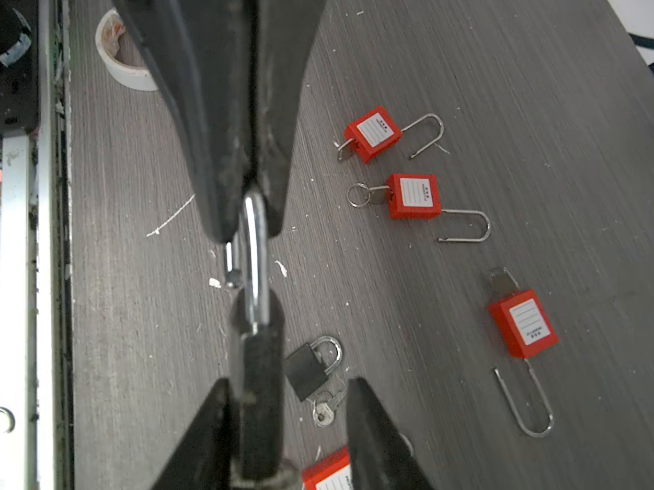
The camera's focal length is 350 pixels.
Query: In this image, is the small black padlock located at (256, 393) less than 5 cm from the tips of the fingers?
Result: yep
